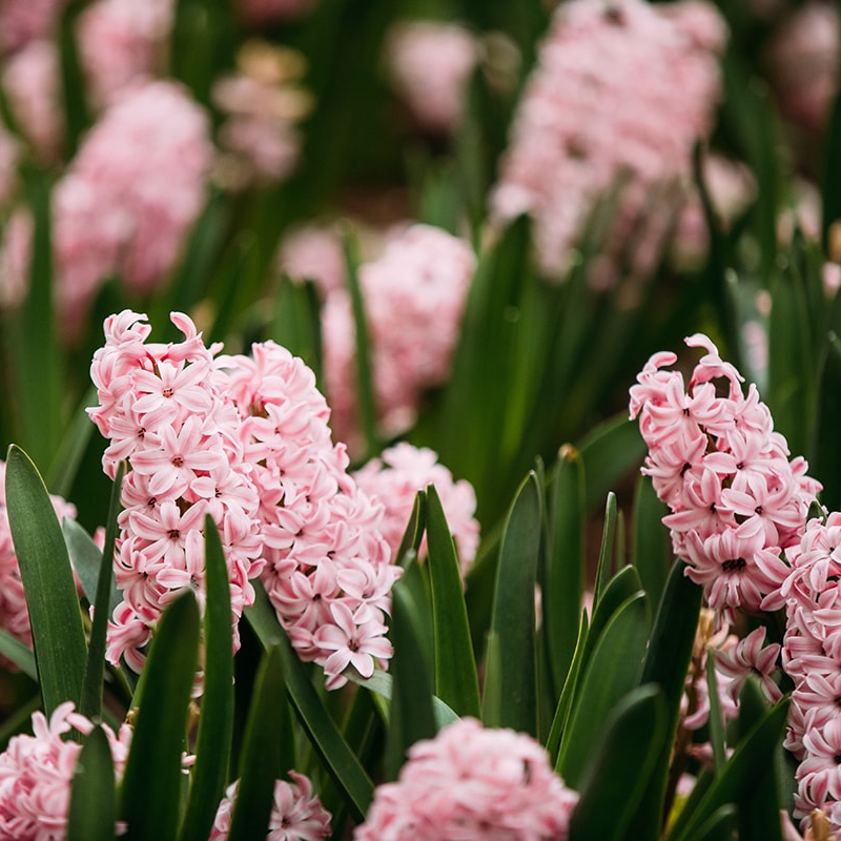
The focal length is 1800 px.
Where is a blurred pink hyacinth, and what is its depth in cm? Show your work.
Position in the image: (129, 196)
Edges: (64, 334), (180, 87)
Apparent size = √((180 − 64)² + (334 − 87)²) = 273 px
Physical size ≈ 17.6 cm
Depth = focal length × physical size ÷ apparent size = 1800 × 17.6 ÷ 273 = 116.0 cm
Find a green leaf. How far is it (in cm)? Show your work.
Position in the image: (46, 581)
Edges: (18, 448), (68, 700)
Apparent size = √((68 − 18)² + (700 − 448)²) = 257 px
Physical size ≈ 9.0 cm
Depth = focal length × physical size ÷ apparent size = 1800 × 9.0 ÷ 257 = 63.0 cm
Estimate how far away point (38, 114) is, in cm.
145.3
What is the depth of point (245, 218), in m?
1.50
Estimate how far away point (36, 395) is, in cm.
97.8
